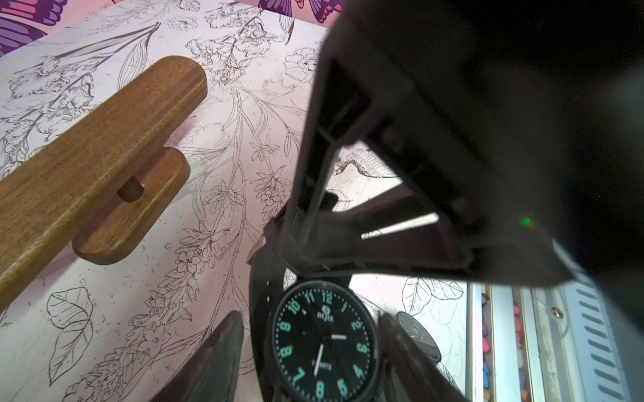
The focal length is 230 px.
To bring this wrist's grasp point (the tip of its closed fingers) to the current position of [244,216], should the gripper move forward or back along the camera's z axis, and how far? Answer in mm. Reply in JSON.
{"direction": "forward", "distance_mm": 151}

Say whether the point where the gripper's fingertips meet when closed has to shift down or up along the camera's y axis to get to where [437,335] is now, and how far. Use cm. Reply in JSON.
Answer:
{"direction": "down", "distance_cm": 6.6}

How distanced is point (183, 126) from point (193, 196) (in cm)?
10.9

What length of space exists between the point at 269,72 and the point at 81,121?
0.886 feet

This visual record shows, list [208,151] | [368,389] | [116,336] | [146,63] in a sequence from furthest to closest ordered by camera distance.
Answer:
[146,63] > [208,151] > [116,336] > [368,389]

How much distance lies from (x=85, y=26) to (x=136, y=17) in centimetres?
8.5

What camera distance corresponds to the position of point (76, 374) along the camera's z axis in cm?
17.0

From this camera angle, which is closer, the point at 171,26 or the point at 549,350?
the point at 549,350

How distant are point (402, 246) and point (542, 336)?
0.827ft

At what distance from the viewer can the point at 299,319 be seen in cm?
8.1

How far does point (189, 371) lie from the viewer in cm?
6.3

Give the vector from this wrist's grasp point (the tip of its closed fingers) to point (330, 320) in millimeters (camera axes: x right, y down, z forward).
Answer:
(7, -8, -13)

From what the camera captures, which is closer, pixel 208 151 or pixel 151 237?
pixel 151 237

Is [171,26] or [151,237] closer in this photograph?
[151,237]

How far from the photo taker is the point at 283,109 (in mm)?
337

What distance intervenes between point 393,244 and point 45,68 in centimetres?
54.8

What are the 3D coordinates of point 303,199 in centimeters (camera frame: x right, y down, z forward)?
(-0.2, 0.1, 6.8)

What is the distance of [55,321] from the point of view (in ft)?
0.607

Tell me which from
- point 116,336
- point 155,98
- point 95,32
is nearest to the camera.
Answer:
point 116,336

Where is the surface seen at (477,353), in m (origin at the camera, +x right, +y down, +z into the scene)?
(0.146, 0.128, 0.198)

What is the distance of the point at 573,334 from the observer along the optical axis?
20.7 centimetres

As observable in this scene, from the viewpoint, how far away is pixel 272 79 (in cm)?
37.0

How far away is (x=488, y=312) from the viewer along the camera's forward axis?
0.705 ft

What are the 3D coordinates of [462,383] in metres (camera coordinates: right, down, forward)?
(0.125, 0.144, 0.186)

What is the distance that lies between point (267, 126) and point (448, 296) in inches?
11.25

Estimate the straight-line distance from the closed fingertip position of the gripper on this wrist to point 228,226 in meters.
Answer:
0.169

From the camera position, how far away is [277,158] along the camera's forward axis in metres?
0.289
